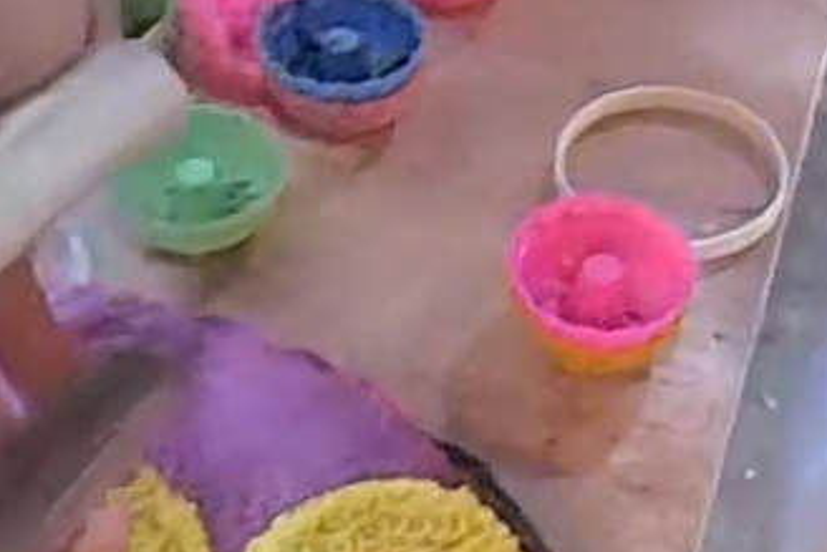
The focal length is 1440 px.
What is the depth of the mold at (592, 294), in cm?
49.7
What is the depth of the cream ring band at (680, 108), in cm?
56.4
